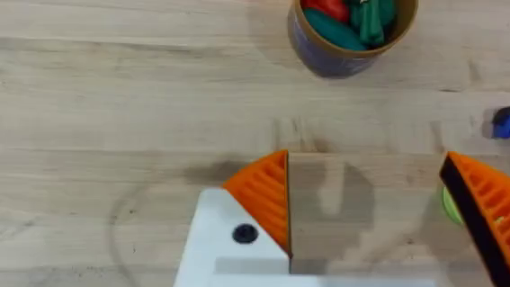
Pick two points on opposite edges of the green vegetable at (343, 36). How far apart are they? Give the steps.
Actual span ~ 7.9 cm
Endpoints: (305, 16), (366, 48)
Apparent span = sqrt((366 - 305)**2 + (48 - 16)**2) = 69 px
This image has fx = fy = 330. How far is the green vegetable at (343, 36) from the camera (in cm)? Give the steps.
Distance = focal length * actual span / apparent span = 330 * 7.9 / 69 = 37.8 cm
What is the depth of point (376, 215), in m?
0.44
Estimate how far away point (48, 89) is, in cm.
40.3
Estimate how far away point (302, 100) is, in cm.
43.8
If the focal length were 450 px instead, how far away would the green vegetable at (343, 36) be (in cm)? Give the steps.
Distance = focal length * actual span / apparent span = 450 * 7.9 / 69 = 51.5 cm
